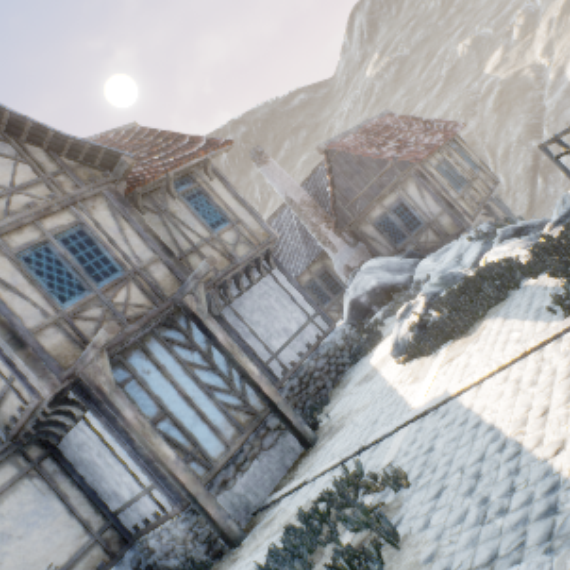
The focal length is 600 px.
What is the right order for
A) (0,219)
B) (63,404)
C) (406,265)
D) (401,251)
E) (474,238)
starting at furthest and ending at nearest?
(401,251) > (406,265) > (474,238) > (0,219) > (63,404)

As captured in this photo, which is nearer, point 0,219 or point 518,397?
point 518,397

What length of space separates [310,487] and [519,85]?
57501 mm

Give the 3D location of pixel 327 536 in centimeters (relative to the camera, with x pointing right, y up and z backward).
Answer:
(51, -299, -732)

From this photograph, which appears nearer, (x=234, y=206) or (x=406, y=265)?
(x=234, y=206)

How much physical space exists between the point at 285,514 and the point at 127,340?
4310 mm

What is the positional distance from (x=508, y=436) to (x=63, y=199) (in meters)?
9.69

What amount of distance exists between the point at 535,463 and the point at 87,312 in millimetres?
8408

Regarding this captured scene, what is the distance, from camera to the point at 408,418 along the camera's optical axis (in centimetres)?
881

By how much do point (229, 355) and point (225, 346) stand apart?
0.70ft

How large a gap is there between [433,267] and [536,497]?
46.0 feet

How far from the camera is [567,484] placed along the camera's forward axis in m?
4.71

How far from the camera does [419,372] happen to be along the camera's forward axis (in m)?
10.6

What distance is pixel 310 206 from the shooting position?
24703mm

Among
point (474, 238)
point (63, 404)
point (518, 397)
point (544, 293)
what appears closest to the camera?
point (518, 397)

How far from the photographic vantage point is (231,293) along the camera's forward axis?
1575cm

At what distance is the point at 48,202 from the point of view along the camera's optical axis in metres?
12.0

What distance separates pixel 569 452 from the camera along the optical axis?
16.6 feet

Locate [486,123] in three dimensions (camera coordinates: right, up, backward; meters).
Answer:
(20.03, 16.15, -59.30)

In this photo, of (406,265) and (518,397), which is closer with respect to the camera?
(518,397)

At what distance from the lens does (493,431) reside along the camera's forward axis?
6.46 meters

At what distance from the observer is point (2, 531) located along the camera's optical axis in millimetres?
10754

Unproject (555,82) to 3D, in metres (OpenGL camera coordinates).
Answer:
(23.70, 17.81, -51.88)
